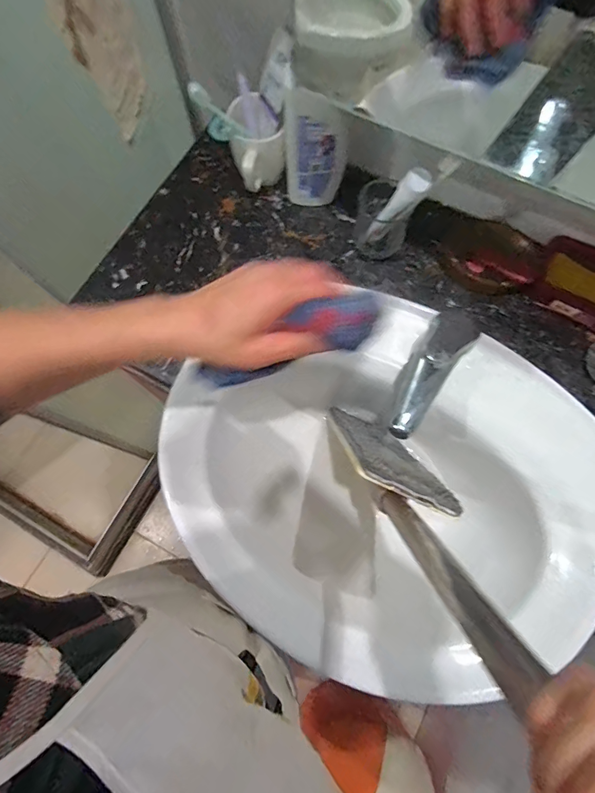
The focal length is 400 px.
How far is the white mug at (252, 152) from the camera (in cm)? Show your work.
Edges: (241, 97), (247, 190)
Actual size ≈ 13.9 cm
Size in pixels = sqrt((247 - 241)^2 + (190 - 97)^2) = 93 px
Distance = focal length * actual size / size in pixels = 400 * 13.9 / 93 = 59.8 cm
